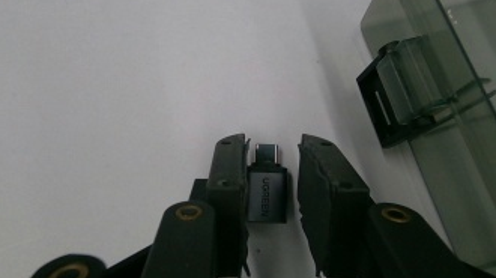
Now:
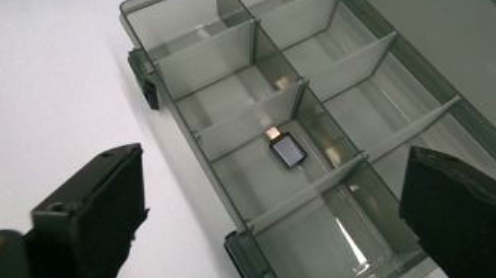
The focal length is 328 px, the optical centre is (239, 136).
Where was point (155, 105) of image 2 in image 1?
[393, 143]
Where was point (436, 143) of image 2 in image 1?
out of view
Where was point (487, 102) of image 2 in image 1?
out of view
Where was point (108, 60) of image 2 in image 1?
[299, 27]
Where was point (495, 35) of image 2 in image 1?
out of view
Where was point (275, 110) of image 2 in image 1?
out of view
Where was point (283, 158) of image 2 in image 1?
out of view
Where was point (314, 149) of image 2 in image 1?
out of view
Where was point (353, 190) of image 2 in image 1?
out of view
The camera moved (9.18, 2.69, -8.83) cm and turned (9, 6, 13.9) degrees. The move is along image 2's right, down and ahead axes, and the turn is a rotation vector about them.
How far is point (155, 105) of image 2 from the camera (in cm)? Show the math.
In image 1: (393, 143)
Lens distortion: small
Without the rotation = (393, 143) rotated by (-9, -6, -13.9) degrees = (357, 161)
Disparity in x = 357 - 155 = 202 px
Pixels from centre = 357 - 239 = 118 px
Depth = (focal length × move right - pixels from centre × move ahead) / disparity = (328 × 9.18 - 118 × (-8.83)) / 202 = (3011.04 - (-1041.94)) / 202 = 4052.98 / 202 = 20.1 cm
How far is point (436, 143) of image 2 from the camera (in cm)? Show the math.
In image 1: out of view, so can't triangulate
Depth ≈ 19.6 cm
